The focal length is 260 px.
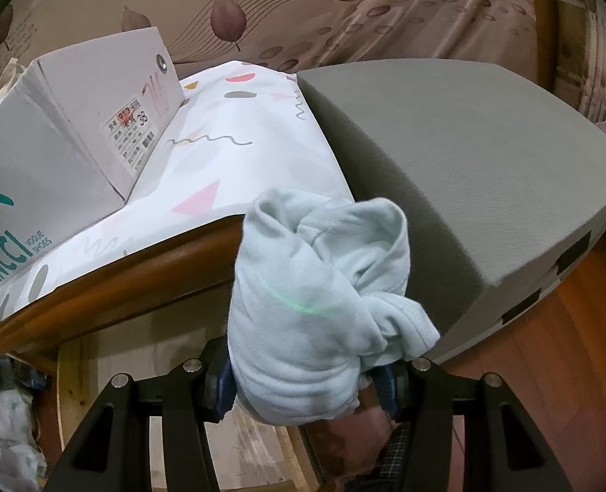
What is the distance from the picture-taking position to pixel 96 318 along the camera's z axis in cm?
11.8

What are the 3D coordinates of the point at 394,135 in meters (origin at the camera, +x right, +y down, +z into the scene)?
(0.069, -0.084, 0.175)

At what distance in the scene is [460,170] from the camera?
141 mm

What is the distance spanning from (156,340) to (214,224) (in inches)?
12.23

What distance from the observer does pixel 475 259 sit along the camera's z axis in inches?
4.04

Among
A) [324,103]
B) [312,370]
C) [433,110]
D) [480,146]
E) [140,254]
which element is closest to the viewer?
[312,370]

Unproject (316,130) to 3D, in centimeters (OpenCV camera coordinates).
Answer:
(1.1, -9.4, 19.4)

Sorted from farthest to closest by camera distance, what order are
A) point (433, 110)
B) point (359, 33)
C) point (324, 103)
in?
point (359, 33) → point (324, 103) → point (433, 110)

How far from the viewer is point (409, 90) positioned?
0.23m

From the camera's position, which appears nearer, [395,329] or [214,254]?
[395,329]

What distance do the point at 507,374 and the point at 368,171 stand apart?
54.1 centimetres

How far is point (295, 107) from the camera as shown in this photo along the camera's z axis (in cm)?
21.2

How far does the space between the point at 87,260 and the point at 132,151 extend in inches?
3.25

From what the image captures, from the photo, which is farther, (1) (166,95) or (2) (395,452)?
(2) (395,452)

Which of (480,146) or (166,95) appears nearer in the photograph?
(480,146)

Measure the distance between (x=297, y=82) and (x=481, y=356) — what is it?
0.62m

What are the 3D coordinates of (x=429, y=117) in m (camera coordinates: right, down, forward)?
(0.113, -0.116, 0.189)

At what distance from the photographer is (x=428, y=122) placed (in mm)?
184

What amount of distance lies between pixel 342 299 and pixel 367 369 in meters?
0.03

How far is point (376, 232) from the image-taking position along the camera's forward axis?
3.02 inches

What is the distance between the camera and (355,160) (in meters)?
0.21

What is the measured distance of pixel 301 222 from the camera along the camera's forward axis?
0.08 metres

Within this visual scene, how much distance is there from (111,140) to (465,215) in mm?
214
